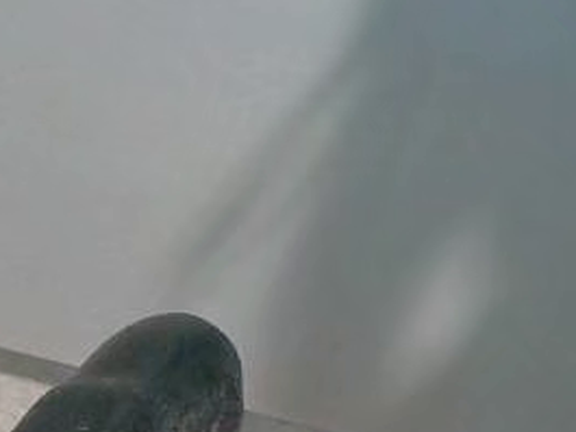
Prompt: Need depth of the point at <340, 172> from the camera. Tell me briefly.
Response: Somewhere near 19.1 cm.

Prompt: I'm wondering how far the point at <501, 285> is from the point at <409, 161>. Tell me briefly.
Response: That's roughly 3.8 cm.

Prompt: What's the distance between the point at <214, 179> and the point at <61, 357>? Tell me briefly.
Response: Around 5.3 cm.

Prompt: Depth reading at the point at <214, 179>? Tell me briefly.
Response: Depth: 19.0 cm.

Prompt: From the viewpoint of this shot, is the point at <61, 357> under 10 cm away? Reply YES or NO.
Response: NO.

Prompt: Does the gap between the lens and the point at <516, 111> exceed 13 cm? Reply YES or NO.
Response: YES.

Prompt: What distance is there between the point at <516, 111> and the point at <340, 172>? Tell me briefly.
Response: I'd say 4.0 cm.

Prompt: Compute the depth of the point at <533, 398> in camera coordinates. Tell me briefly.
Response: The camera is 21.5 cm from the point at <533, 398>.

